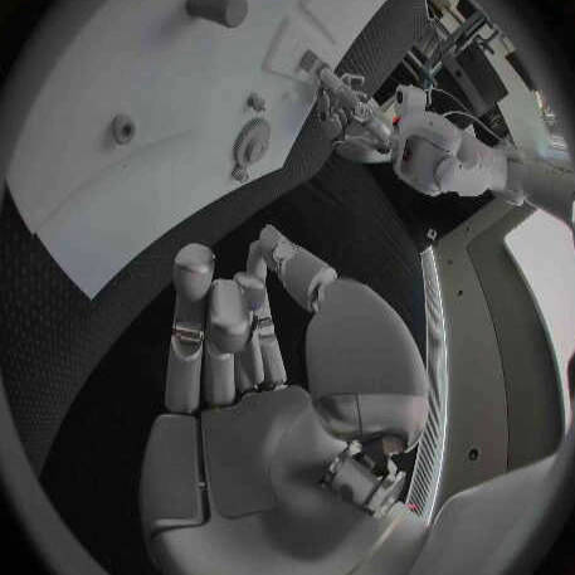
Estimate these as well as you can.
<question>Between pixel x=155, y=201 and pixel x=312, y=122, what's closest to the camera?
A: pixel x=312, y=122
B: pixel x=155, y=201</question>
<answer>B</answer>
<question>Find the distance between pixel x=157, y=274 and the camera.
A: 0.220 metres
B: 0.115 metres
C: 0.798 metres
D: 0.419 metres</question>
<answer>A</answer>
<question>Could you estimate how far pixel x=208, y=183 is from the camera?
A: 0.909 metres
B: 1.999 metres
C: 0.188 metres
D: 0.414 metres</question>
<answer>C</answer>
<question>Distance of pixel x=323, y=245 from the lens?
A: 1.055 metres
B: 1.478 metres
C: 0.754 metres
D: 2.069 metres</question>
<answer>A</answer>
